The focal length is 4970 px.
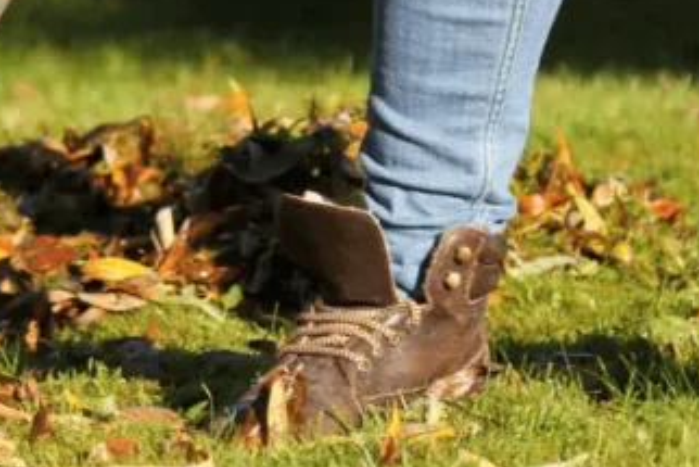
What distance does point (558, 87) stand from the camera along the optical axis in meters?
10.9

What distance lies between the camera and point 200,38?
1337 centimetres

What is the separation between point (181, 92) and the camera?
38.1ft

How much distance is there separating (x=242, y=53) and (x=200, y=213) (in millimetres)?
4998

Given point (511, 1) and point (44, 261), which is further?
point (44, 261)

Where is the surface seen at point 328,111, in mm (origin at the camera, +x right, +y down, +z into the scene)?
(-40, -235, 9600)

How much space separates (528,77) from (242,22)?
28.1ft

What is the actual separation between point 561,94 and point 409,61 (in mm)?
5352

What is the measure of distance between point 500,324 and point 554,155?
5.43ft

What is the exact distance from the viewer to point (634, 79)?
11.3 m

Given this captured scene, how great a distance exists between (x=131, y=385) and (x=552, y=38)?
6.59 metres

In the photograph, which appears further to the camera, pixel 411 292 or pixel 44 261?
pixel 44 261

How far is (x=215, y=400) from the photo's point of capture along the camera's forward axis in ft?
20.0

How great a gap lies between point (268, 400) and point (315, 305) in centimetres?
17

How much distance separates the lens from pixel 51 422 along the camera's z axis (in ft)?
18.6

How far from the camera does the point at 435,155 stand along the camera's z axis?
5.33 m

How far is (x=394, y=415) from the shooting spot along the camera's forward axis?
5331 millimetres

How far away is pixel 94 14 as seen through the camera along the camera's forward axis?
1429cm

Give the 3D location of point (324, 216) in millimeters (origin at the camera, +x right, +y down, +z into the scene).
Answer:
(-27, -19, 5376)

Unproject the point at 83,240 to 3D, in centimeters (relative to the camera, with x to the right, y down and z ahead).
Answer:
(-42, 1, 786)
